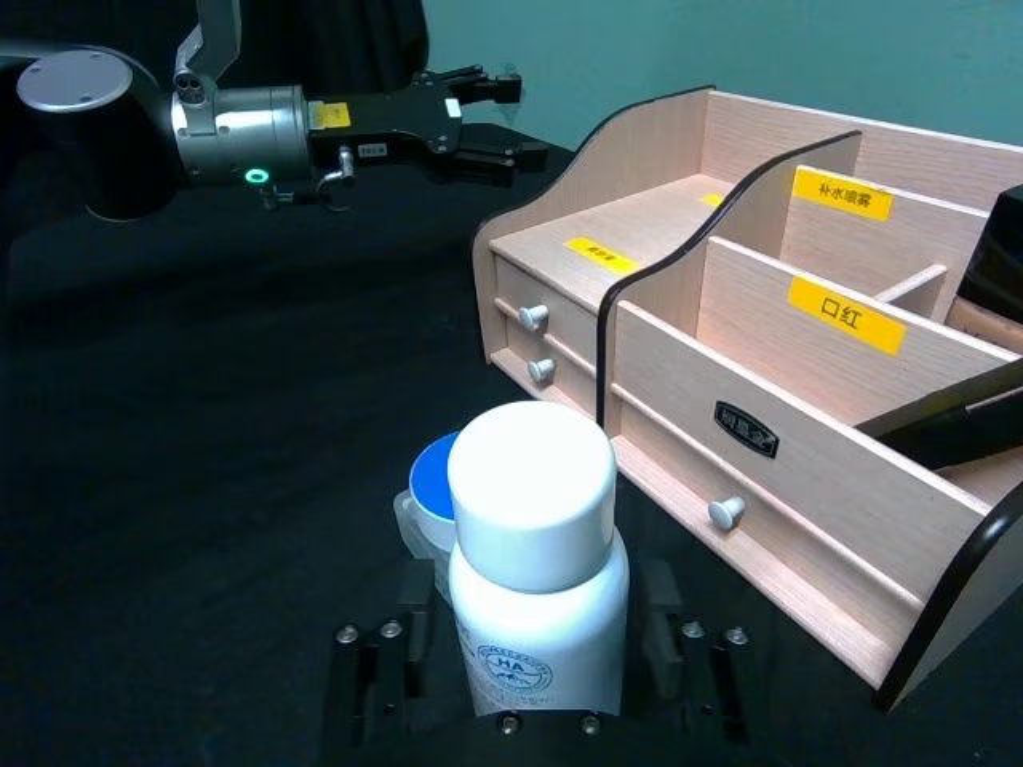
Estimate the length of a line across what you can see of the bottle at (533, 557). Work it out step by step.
Real size ≈ 3.9 cm
Edges: (451, 559), (625, 556)
Size in pixels = sqrt((625 - 451)^2 + (559 - 556)^2) = 174 px
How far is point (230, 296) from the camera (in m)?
0.515
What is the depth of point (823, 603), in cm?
24.6
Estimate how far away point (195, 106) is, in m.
0.358
